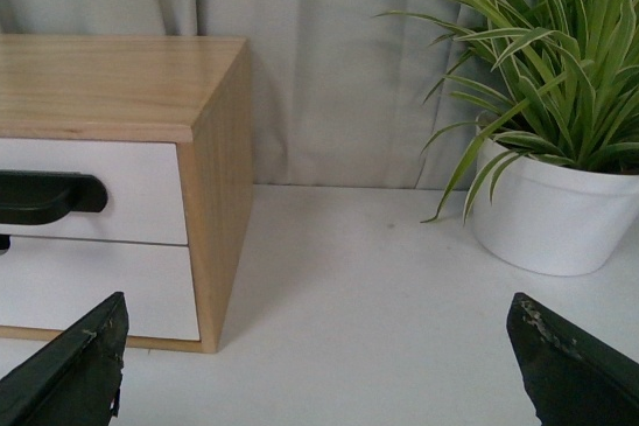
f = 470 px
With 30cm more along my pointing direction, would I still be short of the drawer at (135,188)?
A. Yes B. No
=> B
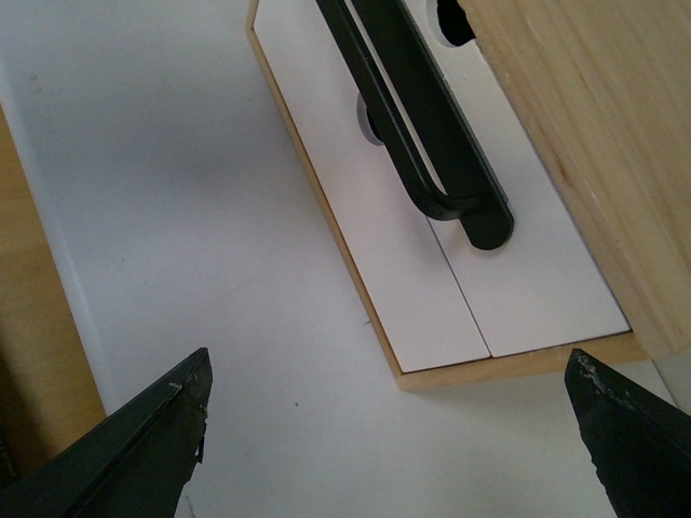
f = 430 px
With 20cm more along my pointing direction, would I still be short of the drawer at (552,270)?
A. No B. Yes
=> A
